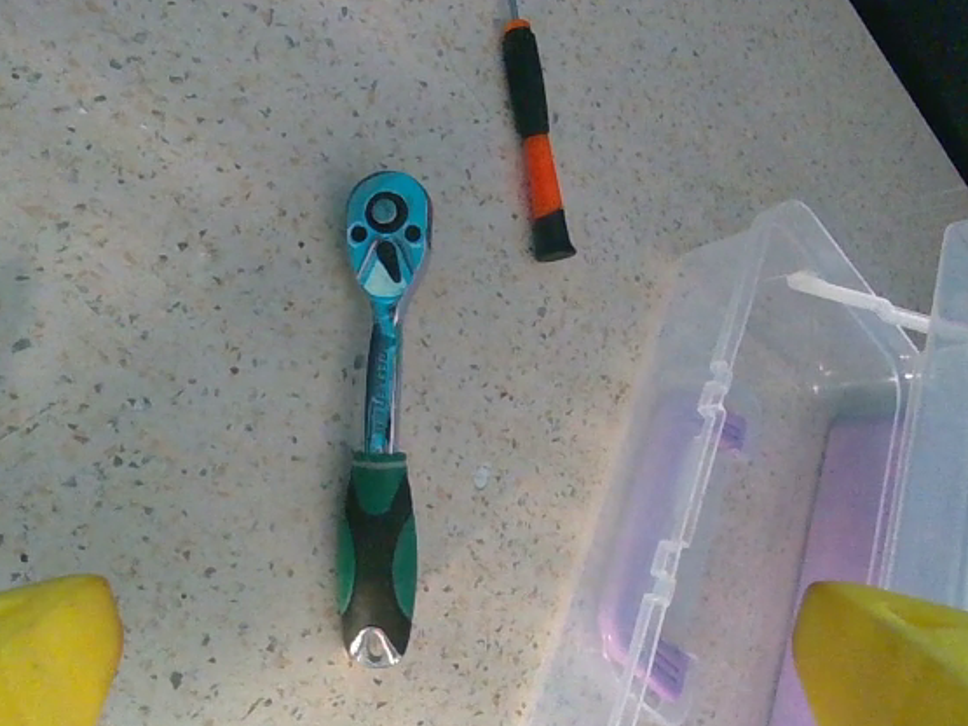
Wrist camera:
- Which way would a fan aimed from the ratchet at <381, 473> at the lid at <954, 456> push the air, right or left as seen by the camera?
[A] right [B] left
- [A]
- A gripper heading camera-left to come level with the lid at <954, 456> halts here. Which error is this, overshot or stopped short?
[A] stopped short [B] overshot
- [B]
